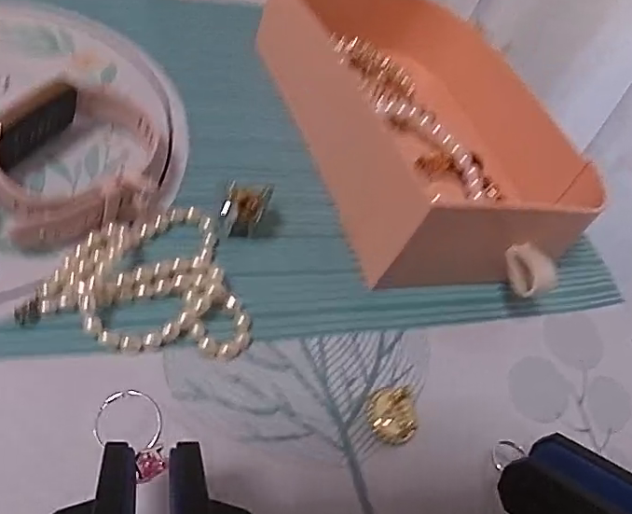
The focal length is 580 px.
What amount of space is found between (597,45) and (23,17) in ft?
1.463

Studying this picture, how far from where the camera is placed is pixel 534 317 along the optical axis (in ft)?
0.826

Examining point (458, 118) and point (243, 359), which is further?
point (458, 118)

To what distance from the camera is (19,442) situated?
13.2 centimetres

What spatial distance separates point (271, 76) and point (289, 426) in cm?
18.5

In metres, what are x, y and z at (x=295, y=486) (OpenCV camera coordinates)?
(-0.004, 0.066, 0.158)

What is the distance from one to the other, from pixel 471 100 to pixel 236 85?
147 mm

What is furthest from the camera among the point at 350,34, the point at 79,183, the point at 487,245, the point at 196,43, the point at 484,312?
the point at 350,34

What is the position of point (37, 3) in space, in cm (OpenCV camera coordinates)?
(-14.1, -14.3, 26.4)

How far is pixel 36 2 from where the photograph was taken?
26.5 centimetres

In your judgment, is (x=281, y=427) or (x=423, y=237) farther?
(x=423, y=237)

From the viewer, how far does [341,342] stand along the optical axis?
0.198 m

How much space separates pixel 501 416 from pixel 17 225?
18.7 cm

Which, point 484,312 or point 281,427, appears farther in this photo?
point 484,312

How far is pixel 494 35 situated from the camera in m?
0.515

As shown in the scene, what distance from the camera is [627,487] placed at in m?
0.142

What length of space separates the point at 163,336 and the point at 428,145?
185mm

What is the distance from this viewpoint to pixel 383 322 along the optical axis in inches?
8.33

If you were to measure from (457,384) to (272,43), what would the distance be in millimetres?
186

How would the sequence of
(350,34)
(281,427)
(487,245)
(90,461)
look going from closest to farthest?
(90,461) < (281,427) < (487,245) < (350,34)

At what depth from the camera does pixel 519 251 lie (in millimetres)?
225

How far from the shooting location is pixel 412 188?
0.633ft

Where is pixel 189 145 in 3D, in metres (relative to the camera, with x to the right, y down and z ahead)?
(-0.051, -0.047, 0.230)
